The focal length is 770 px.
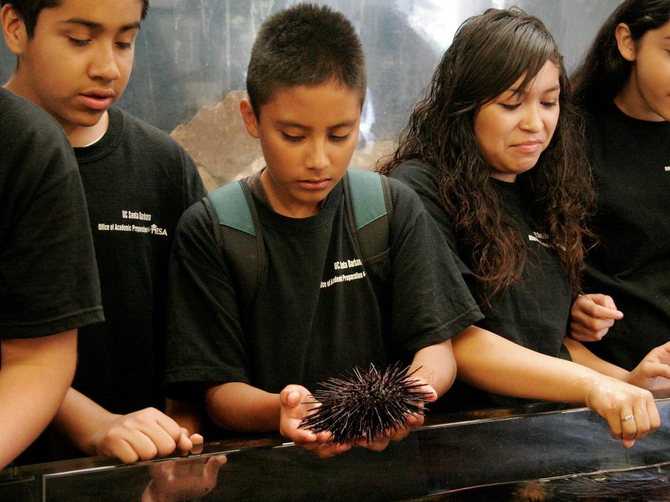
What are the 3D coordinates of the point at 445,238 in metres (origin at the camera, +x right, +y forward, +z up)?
(0.22, 1.53, 0.02)

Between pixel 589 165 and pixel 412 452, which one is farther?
pixel 589 165

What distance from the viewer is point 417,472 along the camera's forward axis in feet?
3.79

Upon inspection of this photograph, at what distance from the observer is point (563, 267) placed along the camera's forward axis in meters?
1.67

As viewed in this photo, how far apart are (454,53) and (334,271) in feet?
2.00

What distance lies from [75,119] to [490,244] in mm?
821

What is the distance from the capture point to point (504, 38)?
63.1 inches

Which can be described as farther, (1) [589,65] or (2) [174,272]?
(1) [589,65]

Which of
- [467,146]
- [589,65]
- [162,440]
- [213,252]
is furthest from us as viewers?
[589,65]

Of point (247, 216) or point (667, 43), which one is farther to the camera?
point (667, 43)

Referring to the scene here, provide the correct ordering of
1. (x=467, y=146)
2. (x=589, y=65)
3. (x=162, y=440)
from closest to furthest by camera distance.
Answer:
(x=162, y=440) < (x=467, y=146) < (x=589, y=65)

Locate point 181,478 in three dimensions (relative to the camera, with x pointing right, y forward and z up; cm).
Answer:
(-21, 106, -31)

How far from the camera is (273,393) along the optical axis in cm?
137

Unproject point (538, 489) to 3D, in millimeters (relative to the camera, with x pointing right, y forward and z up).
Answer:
(312, 1181, -365)

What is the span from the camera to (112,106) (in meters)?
1.58

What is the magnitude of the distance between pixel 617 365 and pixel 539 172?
51cm

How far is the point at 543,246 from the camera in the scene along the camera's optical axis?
1.67m

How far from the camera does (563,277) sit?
5.49 ft

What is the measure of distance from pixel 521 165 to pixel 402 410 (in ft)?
2.34

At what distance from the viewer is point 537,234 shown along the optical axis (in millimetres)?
1679

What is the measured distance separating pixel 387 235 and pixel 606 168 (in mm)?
741

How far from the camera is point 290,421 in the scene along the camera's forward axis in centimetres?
113

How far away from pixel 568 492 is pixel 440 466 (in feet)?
0.66
